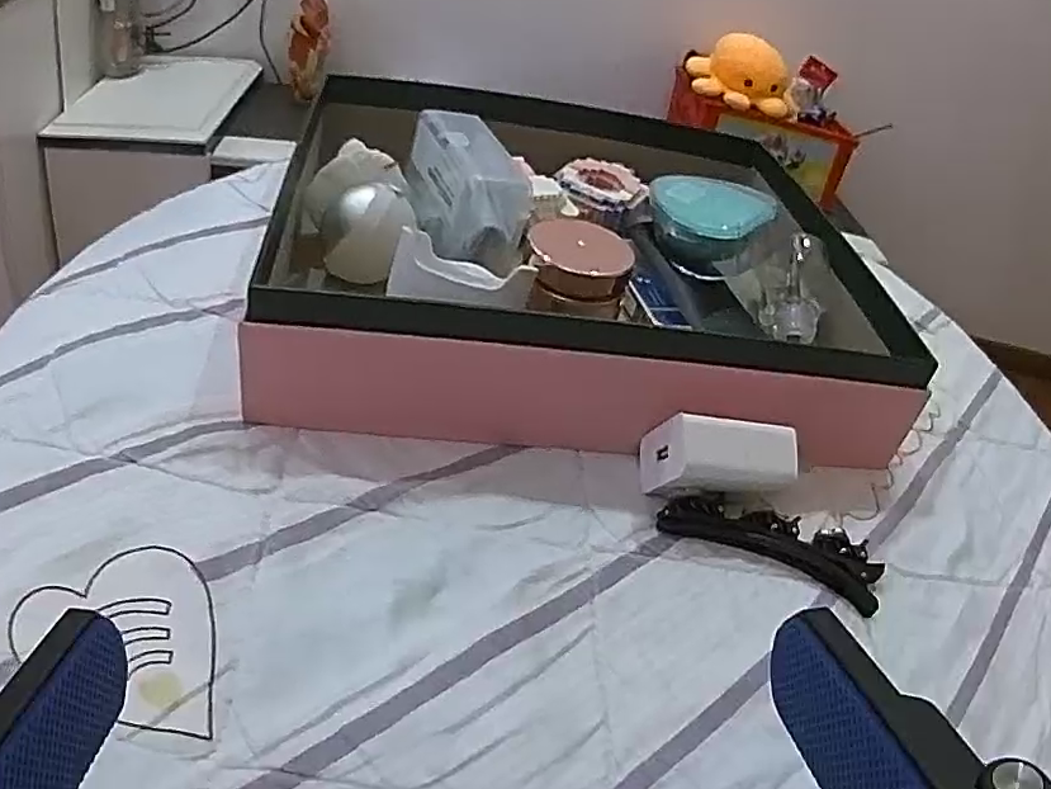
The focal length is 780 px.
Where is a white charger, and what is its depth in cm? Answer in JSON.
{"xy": [718, 453], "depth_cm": 26.3}
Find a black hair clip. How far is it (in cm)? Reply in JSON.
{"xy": [772, 546], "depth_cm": 26.8}
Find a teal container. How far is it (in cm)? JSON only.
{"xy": [709, 216], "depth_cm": 37.1}
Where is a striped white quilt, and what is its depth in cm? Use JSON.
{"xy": [462, 761], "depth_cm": 19.6}
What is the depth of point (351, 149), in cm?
36.5
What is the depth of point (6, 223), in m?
1.07
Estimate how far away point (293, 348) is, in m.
0.27
